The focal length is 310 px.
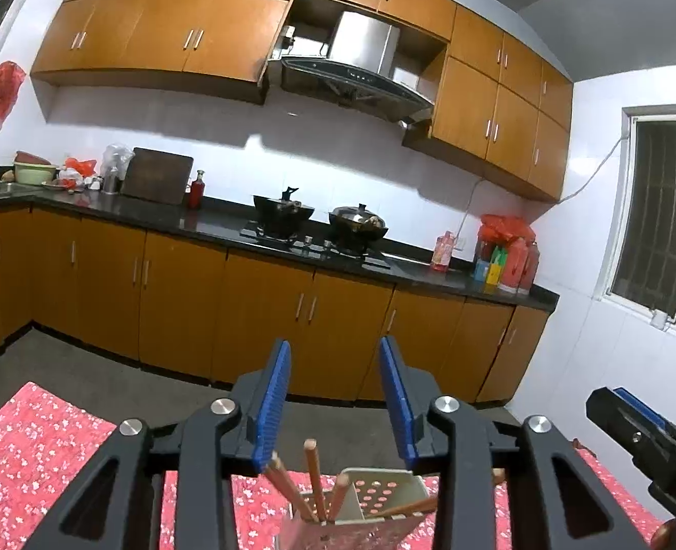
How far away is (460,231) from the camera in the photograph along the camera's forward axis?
2.038 m

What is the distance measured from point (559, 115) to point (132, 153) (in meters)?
2.797

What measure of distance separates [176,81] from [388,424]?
2157 mm

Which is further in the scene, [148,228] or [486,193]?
[486,193]

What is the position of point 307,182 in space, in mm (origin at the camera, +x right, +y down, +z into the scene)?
(-179, -536, 1776)

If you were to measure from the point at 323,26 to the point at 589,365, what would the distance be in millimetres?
2555

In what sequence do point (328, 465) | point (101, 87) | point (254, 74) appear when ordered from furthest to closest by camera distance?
1. point (101, 87)
2. point (254, 74)
3. point (328, 465)

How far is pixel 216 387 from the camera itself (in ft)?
4.680

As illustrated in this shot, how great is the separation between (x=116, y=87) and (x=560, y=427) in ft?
11.362

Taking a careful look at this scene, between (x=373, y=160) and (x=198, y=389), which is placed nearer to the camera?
(x=198, y=389)

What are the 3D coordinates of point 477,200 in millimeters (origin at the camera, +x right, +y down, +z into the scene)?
(978, -517, 2010)

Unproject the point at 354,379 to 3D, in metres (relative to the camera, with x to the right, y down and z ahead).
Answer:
(0.084, 0.524, 1.531)

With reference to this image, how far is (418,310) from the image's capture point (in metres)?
1.483

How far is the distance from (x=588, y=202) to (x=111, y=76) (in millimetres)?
2992

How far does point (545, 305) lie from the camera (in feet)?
5.476

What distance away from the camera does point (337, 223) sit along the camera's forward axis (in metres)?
1.576

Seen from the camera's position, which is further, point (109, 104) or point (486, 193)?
point (486, 193)

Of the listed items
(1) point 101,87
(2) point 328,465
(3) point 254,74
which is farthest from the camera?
(1) point 101,87

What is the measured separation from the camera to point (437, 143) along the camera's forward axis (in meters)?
1.568

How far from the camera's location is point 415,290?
145.4 centimetres

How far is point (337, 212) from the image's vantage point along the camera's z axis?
1573mm

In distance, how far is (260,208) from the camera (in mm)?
1469

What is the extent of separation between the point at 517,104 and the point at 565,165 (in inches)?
23.00
